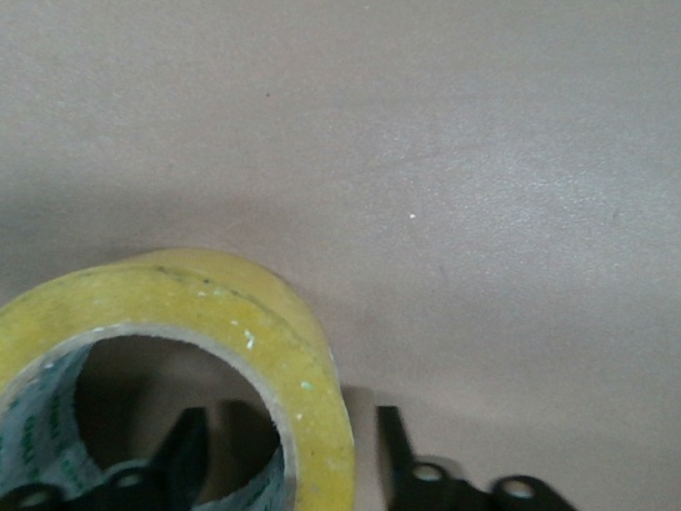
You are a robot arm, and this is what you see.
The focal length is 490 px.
Range to pixel (1, 502)? Answer in cm. -> 10.2 cm
Range to pixel (359, 230)? Answer in cm. -> 16.6 cm
Range to pixel (567, 357)? Answer in cm. -> 17.7 cm
Range to pixel (194, 18)? Answer in cm. -> 15.5 cm
Range to pixel (155, 150)? Answer in cm. -> 15.8 cm
